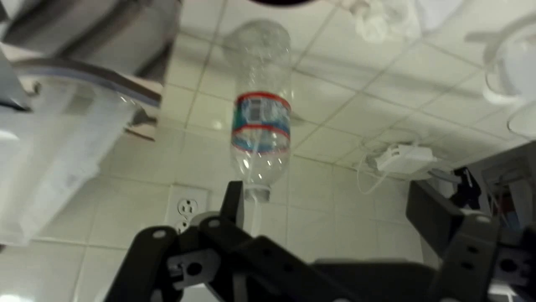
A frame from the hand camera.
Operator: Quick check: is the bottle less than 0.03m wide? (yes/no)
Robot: No.
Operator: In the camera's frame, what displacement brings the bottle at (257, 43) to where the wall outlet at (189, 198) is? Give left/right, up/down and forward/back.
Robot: Left by 0.129m, down by 0.212m and forward by 0.174m.
